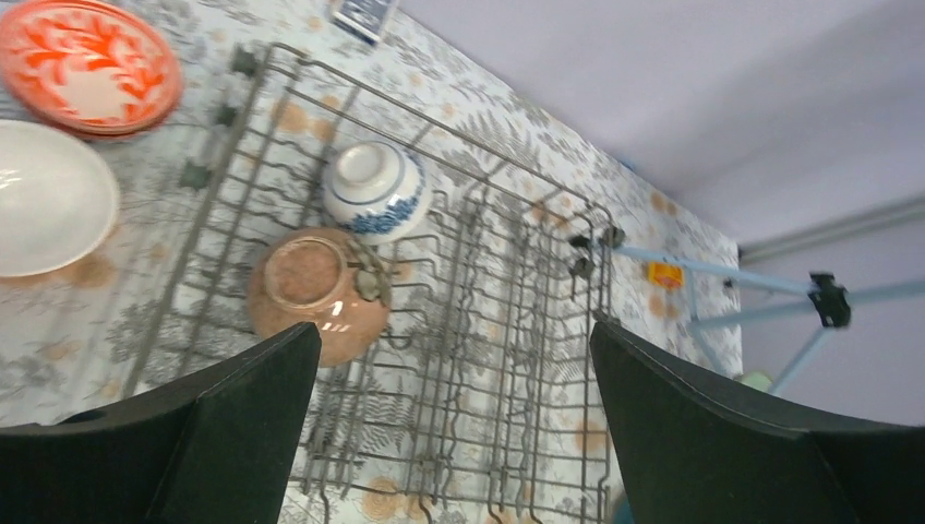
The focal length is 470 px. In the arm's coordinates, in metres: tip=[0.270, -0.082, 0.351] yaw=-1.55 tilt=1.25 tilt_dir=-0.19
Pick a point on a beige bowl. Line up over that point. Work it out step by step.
Beige bowl: pixel (300, 289)
Where the gripper would land: (261, 385)
Error right in the image ≈ 0.005 m
Error up in the image ≈ 0.071 m
Image right, in the arm's axes = (cos(yaw), sin(yaw)) = (cos(-1.55), sin(-1.55)) = (0.021, -1.000)
Image up, in the arm's axes = (-sin(yaw), cos(yaw)) = (1.000, 0.021)
Move = error right × image right + error up × image up = 0.005 × (0.021, -1.000) + 0.071 × (1.000, 0.021) = (0.071, -0.004) m
Target = tip + move = (0.270, -0.082) + (0.071, -0.004) = (0.341, -0.086) m
Distance to move = √(0.071² + (-0.004)²) = 0.071 m
Lined up to begin with (within 0.02 m)? 0.071 ≥ 0.02, so no
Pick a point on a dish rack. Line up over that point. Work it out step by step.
Dish rack: pixel (457, 423)
Where the gripper would land: (261, 385)
Error right in the image ≈ 0.209 m
Error up in the image ≈ -0.032 m
Image right, in the arm's axes = (cos(yaw), sin(yaw)) = (cos(-1.55), sin(-1.55)) = (0.021, -1.000)
Image up, in the arm's axes = (-sin(yaw), cos(yaw)) = (1.000, 0.021)
Move = error right × image right + error up × image up = 0.209 × (0.021, -1.000) + (-0.032) × (1.000, 0.021) = (-0.028, -0.210) m
Target = tip + move = (0.270, -0.082) + (-0.028, -0.210) = (0.242, -0.292) m
Distance to move = √((-0.028)² + (-0.210)²) = 0.212 m
Lined up to begin with (within 0.02 m)? 0.212 ≥ 0.02, so no
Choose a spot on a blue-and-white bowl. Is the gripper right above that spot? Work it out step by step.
Blue-and-white bowl: pixel (376, 185)
Where the gripper would land: (261, 385)
Error right in the image ≈ 0.064 m
Error up in the image ≈ 0.182 m
Image right, in the arm's axes = (cos(yaw), sin(yaw)) = (cos(-1.55), sin(-1.55)) = (0.021, -1.000)
Image up, in the arm's axes = (-sin(yaw), cos(yaw)) = (1.000, 0.021)
Move = error right × image right + error up × image up = 0.064 × (0.021, -1.000) + 0.182 × (1.000, 0.021) = (0.183, -0.060) m
Target = tip + move = (0.270, -0.082) + (0.183, -0.060) = (0.453, -0.142) m
Distance to move = √(0.183² + (-0.060)²) = 0.193 m
Lined up (within 0.02 m)? 0.193 ≥ 0.02, so no
